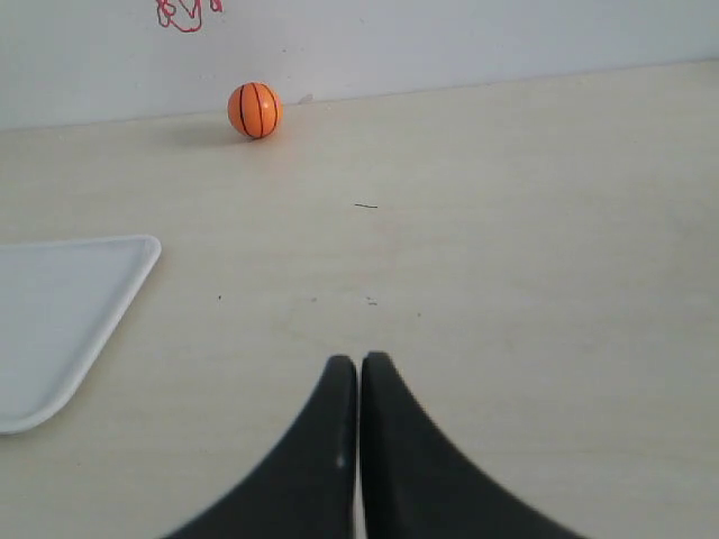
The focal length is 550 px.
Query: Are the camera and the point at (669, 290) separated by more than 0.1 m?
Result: Yep.
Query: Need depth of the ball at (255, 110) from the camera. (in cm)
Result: ~60.8 cm.
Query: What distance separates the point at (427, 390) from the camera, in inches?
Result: ~12.4 in.
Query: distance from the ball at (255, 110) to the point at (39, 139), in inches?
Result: ~13.5 in.
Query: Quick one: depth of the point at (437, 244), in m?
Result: ~0.421 m.
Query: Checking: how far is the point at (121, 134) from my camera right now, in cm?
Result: ~71.2 cm.
